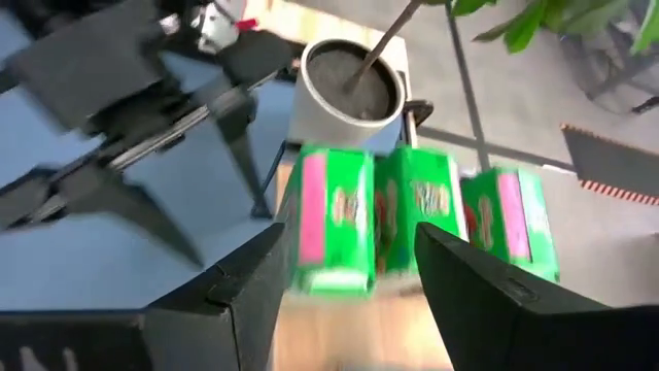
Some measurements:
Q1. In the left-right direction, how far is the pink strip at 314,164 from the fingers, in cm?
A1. 1.7 cm to the left.

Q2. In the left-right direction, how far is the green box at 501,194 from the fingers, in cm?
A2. 10.1 cm to the right.

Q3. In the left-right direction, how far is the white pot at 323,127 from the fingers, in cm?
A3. 1.5 cm to the left.

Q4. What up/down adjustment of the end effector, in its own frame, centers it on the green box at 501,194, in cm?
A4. 2.6 cm down.

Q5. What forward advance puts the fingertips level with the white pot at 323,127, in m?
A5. 0.283 m.

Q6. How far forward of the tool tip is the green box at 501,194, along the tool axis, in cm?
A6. 10.3 cm.

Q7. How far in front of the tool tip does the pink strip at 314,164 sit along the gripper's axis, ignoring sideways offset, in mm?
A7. 54 mm.

